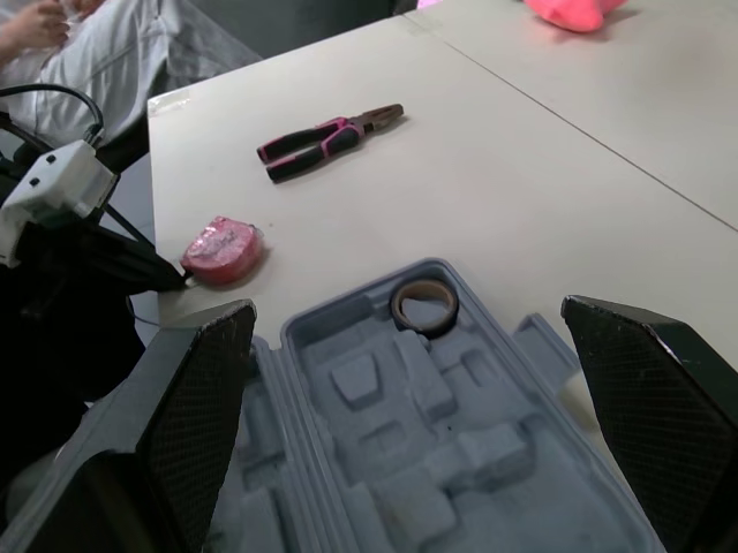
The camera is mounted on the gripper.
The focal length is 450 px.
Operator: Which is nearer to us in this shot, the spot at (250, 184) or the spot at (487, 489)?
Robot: spot at (487, 489)
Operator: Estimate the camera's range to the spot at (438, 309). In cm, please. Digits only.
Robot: 29.1
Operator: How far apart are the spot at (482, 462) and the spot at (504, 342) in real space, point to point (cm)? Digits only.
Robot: 7.0
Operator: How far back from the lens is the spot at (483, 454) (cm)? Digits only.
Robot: 22.2
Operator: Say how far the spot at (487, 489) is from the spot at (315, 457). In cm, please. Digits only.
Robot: 8.7
